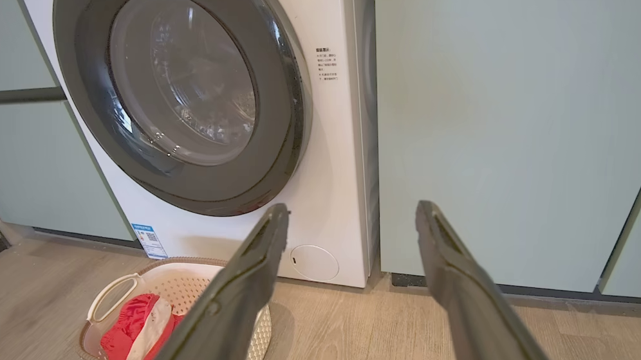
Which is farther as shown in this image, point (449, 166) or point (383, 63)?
point (449, 166)

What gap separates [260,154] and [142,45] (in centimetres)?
28.4

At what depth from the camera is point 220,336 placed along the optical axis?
0.224 feet

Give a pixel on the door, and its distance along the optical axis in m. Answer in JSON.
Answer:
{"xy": [179, 78], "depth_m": 0.565}

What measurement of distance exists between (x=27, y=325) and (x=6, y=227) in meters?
0.483

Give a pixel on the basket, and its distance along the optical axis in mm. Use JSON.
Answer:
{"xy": [123, 283], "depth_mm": 625}

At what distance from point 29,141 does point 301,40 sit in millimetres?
740

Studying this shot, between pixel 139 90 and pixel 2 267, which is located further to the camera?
pixel 2 267

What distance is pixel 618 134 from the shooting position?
39.5 centimetres

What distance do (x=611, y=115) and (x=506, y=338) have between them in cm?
50.2

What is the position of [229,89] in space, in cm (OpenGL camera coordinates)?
(-15.3, 15.2, -53.6)

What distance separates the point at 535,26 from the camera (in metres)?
0.359

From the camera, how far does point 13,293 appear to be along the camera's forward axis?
88.0 centimetres

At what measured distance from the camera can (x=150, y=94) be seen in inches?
24.02

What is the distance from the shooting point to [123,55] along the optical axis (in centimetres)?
58.0

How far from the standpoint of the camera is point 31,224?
983mm

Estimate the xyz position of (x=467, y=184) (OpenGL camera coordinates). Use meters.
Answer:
(0.242, -0.009, -0.499)

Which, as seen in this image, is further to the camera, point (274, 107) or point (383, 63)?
point (274, 107)

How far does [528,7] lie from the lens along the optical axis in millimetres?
351
